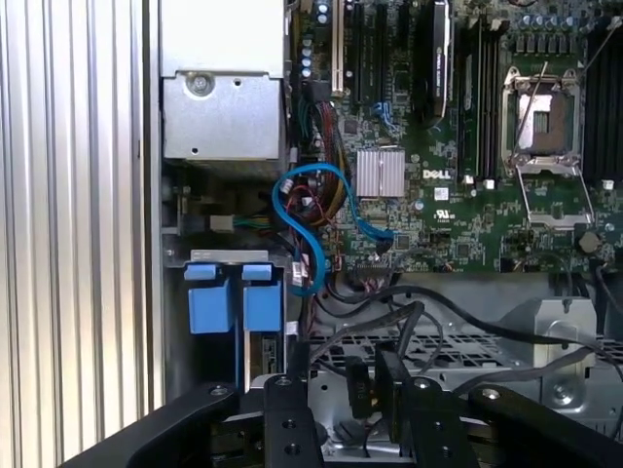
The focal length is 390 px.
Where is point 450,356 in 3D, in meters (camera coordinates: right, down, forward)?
(0.114, 0.096, 0.315)

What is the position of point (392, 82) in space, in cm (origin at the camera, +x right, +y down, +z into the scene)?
(7.5, -14.4, 35.3)

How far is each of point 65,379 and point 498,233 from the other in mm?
440

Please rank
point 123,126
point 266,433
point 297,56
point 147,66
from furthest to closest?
point 123,126
point 297,56
point 147,66
point 266,433

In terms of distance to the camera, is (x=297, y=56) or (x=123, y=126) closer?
(x=297, y=56)

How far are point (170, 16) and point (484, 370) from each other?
309mm

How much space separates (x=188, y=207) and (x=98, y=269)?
0.613 feet

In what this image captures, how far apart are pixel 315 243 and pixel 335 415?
0.134 metres

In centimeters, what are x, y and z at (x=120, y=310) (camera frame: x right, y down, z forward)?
(-18.4, 6.9, 37.0)

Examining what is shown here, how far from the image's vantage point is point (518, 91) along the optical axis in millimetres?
355

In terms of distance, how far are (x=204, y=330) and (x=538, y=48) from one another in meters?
0.378

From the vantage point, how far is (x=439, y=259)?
36.6cm

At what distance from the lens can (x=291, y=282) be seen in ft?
0.974

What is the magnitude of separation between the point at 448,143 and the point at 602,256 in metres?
0.190

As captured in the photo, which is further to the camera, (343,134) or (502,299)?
(502,299)

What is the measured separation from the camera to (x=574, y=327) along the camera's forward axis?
0.289m

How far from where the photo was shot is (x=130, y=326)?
37.1cm

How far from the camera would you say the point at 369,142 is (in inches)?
13.98

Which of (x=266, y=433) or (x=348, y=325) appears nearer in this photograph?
(x=266, y=433)

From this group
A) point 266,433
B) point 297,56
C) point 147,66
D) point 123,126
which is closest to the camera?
point 266,433

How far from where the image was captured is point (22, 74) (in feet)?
1.158

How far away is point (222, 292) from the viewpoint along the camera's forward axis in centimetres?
22.2

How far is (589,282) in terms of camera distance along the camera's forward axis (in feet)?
1.228
